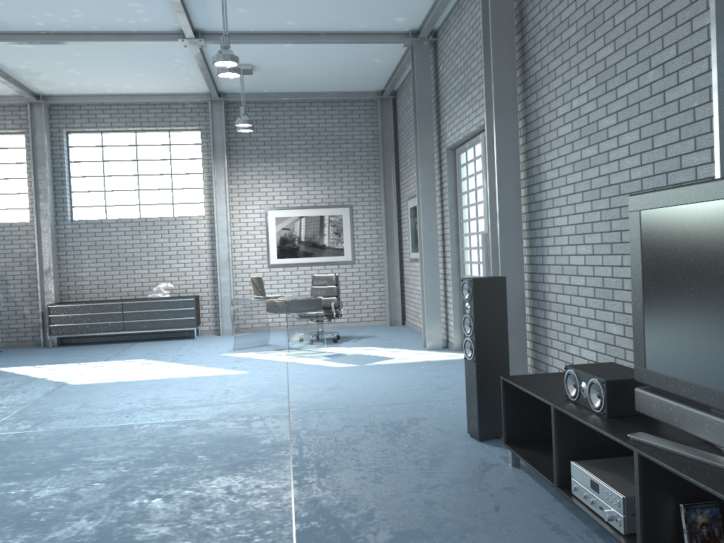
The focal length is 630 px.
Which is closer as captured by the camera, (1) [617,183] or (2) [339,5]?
(1) [617,183]

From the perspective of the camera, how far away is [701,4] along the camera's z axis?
3.00m

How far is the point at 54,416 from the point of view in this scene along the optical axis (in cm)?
520

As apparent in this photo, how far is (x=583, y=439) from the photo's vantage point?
2.91m

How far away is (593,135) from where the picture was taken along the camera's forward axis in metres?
4.08

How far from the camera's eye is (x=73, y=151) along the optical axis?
34.3 ft

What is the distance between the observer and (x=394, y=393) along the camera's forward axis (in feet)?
18.1

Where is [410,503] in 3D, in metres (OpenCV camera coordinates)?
(0.24, 1.13, 3.07)

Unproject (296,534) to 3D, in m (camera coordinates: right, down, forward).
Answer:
(-0.29, 1.16, 2.77)

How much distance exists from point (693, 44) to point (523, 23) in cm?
228

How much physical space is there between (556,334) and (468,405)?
1.11 meters

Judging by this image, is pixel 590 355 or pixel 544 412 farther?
pixel 590 355

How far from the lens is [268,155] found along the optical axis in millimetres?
10665

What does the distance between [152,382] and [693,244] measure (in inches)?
222

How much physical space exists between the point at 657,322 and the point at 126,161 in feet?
32.4

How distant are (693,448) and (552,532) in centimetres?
81

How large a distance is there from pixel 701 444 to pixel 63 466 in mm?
3526

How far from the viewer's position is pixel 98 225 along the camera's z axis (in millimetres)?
10341

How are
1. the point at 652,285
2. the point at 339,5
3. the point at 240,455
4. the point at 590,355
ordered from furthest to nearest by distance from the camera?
the point at 339,5
the point at 590,355
the point at 240,455
the point at 652,285

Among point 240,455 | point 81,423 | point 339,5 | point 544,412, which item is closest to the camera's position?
point 544,412

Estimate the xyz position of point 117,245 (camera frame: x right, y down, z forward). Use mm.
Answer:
(-4057, -427, 10383)

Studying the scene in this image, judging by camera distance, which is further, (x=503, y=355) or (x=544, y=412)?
(x=503, y=355)

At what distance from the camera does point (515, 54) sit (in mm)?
5056
